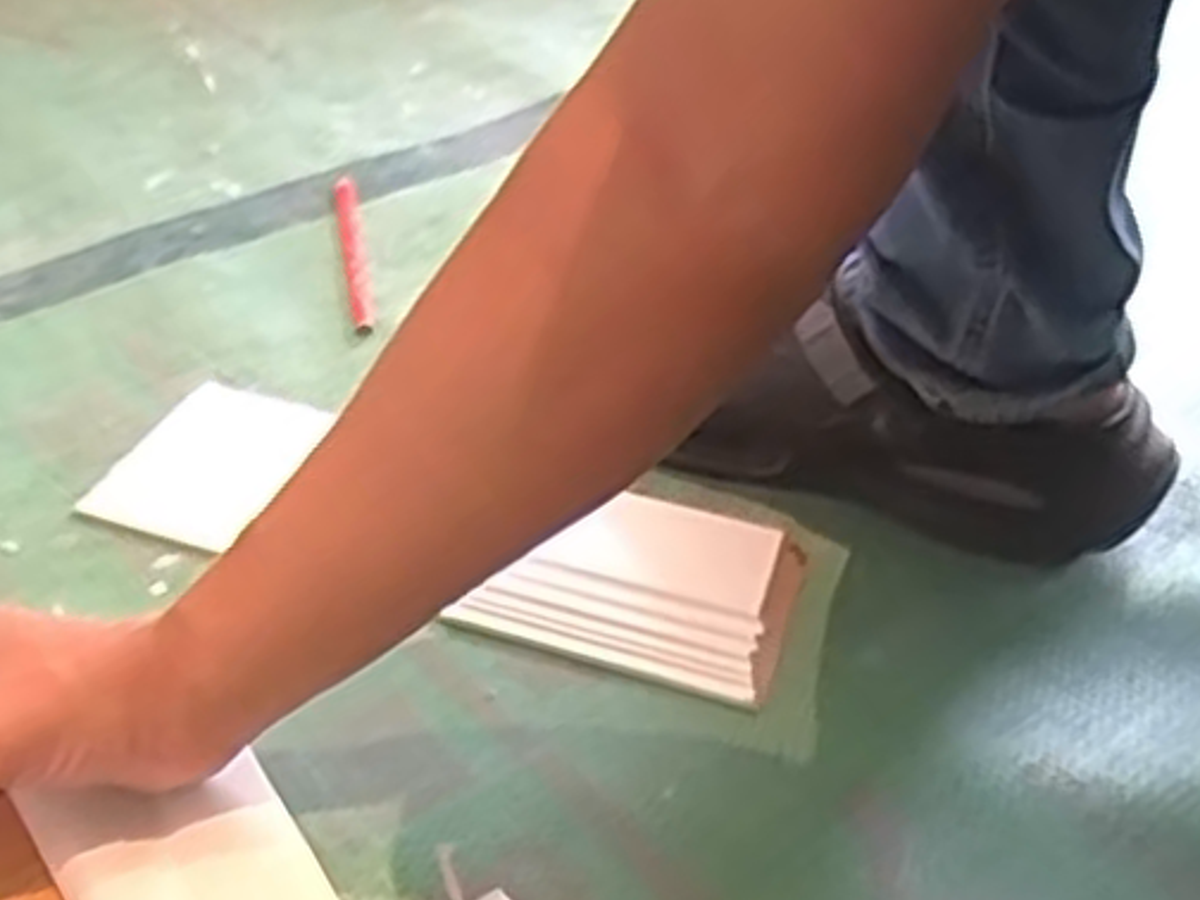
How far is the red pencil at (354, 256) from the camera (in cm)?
80.4
